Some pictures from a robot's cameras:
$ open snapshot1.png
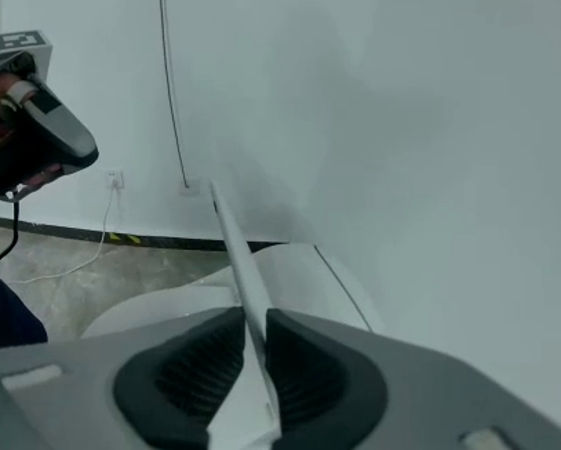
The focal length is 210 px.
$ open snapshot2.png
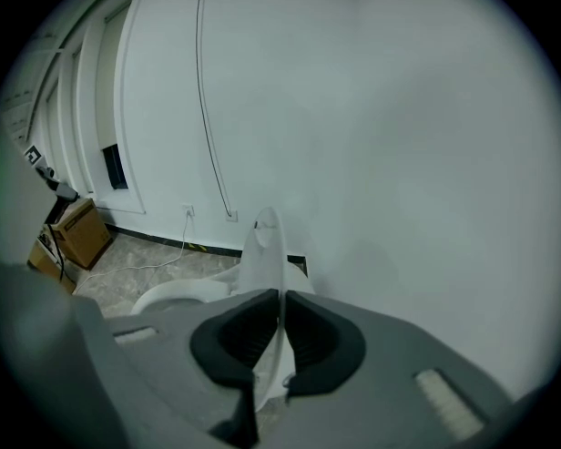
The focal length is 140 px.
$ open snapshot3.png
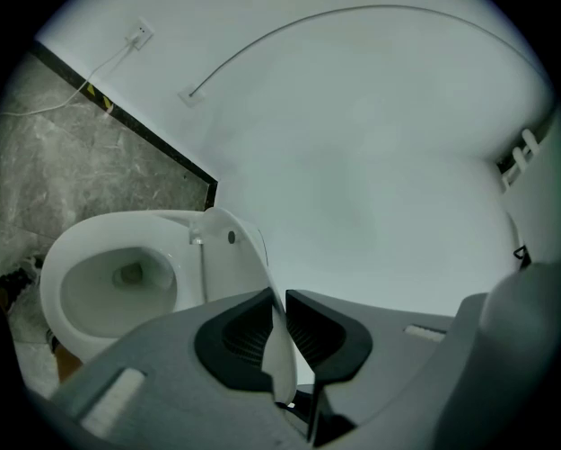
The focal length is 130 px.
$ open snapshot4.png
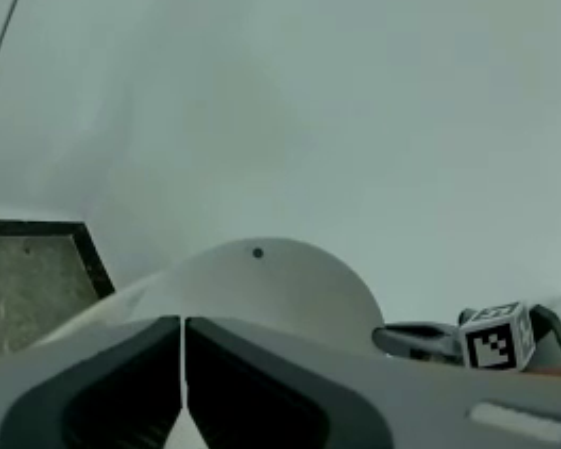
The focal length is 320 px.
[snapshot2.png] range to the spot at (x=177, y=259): 1022 mm.
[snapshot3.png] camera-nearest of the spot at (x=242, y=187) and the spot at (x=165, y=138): The spot at (x=165, y=138).
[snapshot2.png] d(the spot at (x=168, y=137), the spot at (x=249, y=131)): 532 mm.
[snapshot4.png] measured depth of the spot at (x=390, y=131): 840 mm.
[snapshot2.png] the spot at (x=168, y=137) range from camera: 624 mm.
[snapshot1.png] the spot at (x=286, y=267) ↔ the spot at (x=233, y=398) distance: 295 mm.
